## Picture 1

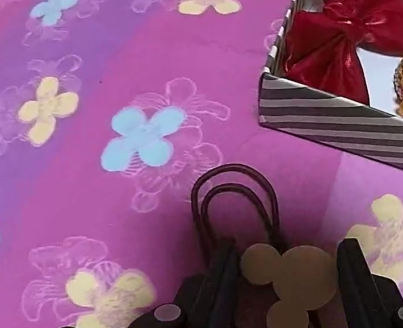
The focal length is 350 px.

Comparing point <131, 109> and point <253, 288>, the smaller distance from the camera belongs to point <253, 288>.
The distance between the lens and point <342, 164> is one hundred forty-seven millimetres.
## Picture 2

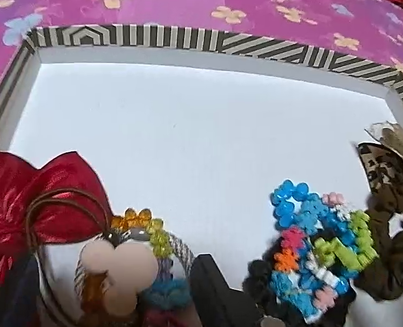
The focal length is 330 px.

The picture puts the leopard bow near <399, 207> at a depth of one hundred eighty-nine millimetres.
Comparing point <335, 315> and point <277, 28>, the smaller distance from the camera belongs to point <335, 315>.
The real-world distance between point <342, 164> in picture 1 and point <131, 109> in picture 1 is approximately one hundred four millimetres.
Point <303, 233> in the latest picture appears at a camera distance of one hundred sixty-one millimetres.
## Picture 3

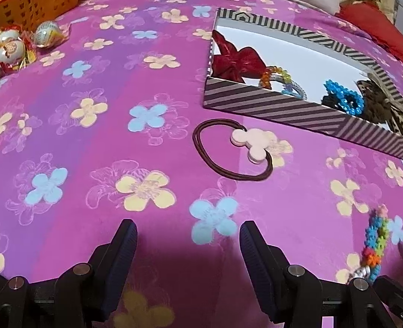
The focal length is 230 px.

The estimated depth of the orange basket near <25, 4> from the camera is two hundred forty-three millimetres.
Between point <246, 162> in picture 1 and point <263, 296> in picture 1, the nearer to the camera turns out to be point <263, 296> in picture 1.
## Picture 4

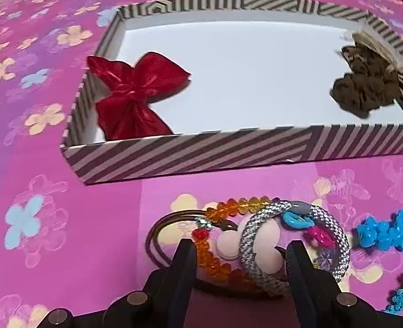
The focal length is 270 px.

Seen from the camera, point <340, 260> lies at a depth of one hundred twenty-two millimetres.
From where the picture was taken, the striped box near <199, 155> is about one hundred fifty-seven millimetres away.
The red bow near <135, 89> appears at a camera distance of one hundred ninety-five millimetres.
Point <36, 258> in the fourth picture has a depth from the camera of one hundred forty-two millimetres.
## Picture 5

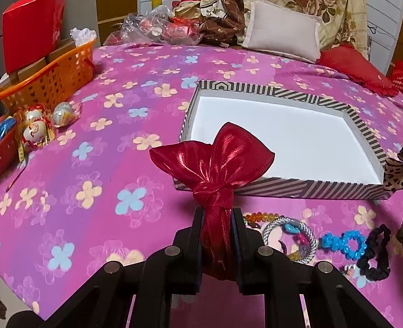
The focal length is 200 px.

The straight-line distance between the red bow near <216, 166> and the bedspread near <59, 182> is two hundred thirty-nine millimetres.
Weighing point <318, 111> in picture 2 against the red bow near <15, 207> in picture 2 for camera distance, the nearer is the red bow near <15, 207> in picture 2.
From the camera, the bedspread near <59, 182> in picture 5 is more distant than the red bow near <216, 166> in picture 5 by one hundred four millimetres.
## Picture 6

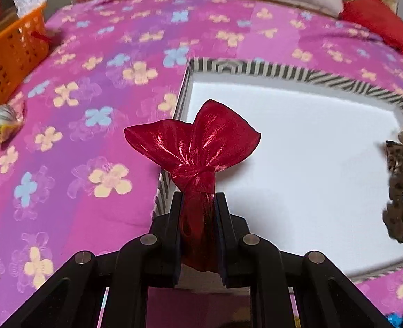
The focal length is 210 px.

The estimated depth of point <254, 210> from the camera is one hundred sixty-eight millimetres.
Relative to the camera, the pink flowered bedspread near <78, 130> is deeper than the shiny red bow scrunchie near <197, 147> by ninety-six millimetres.
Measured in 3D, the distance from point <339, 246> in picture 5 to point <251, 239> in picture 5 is one hundred forty-eight millimetres.
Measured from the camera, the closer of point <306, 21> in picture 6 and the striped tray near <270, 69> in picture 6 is the striped tray near <270, 69> in picture 6.
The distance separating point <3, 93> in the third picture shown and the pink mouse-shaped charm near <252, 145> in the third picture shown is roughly three hundred twenty millimetres.
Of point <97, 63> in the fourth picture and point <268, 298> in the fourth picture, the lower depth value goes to point <268, 298> in the fourth picture.
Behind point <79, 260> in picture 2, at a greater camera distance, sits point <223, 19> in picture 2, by one hundred eighty millimetres.
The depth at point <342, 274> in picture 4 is one hundred seventeen millimetres.
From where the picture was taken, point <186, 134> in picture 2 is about two hundred sixteen millimetres away.
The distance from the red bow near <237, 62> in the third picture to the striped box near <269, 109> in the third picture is seventy-two millimetres.
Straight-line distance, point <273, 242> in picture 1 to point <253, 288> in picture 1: twenty-one millimetres.
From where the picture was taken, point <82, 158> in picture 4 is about one hundred forty-eight millimetres away.
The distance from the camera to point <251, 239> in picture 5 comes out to eighty-two millimetres.
